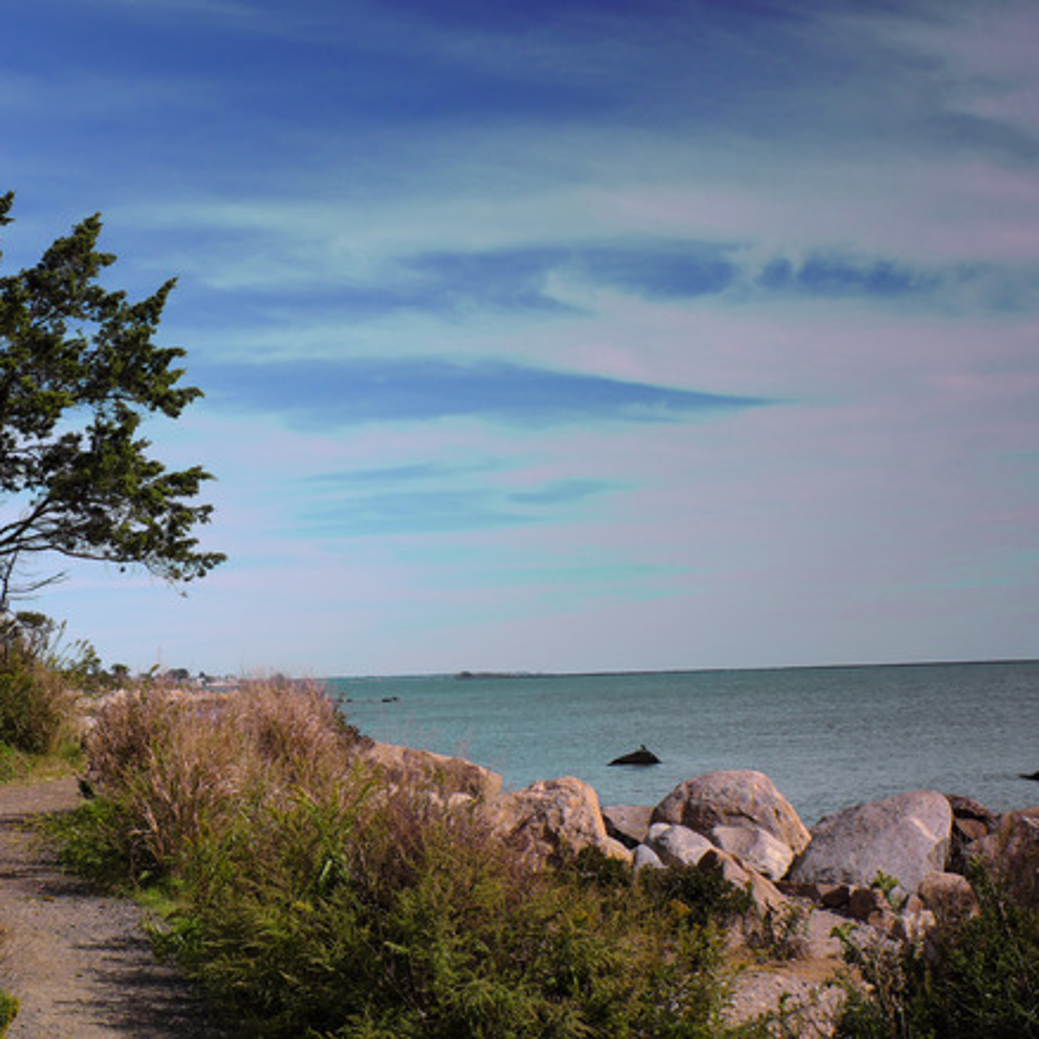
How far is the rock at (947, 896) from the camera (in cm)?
538.1
